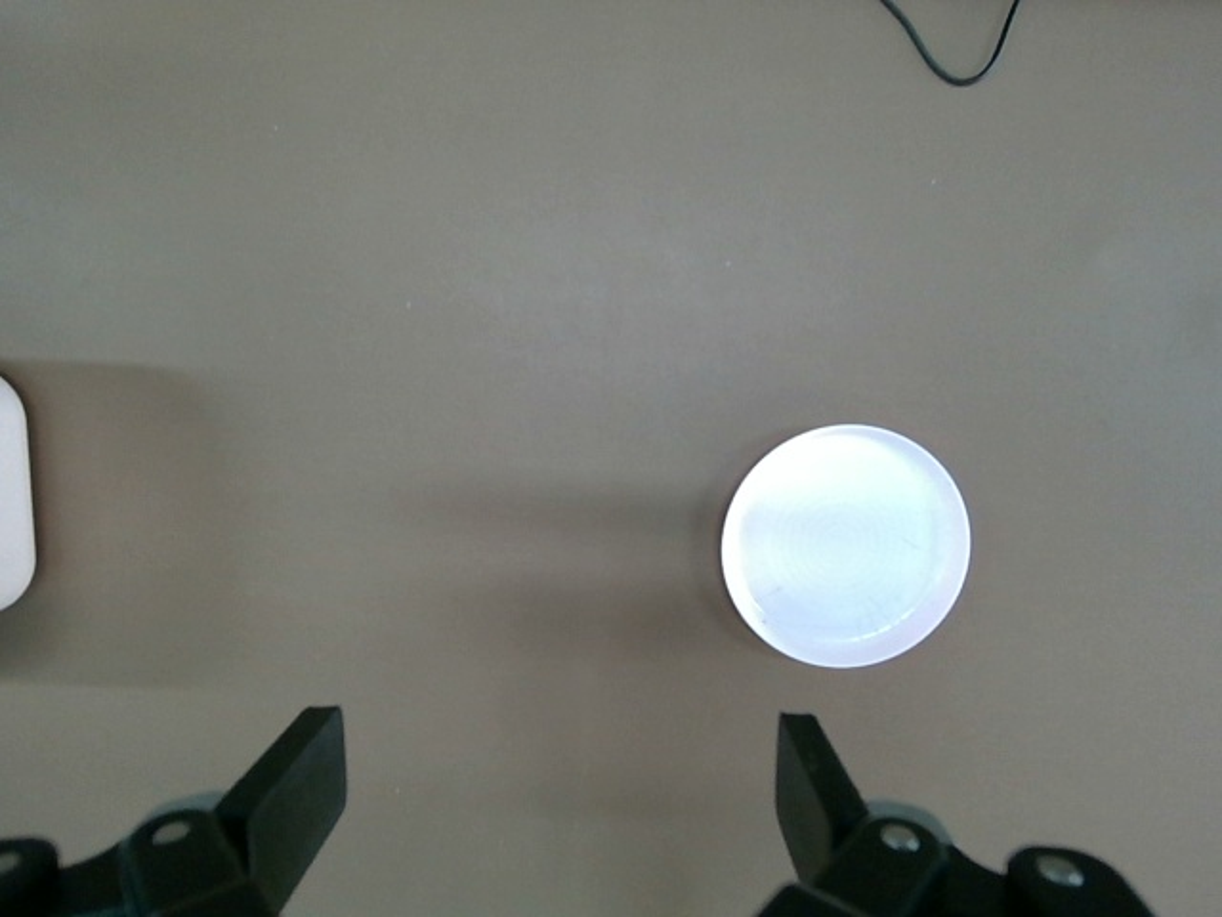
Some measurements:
In the real world, how wide is the white round plate at pixel [846, 539] in millimetres? A rough figure will do.
approx. 185 mm
Give the depth of the white round plate at pixel [846, 539] relative to the camera. Report lengths in millimetres. A rough figure will do.
approx. 563 mm
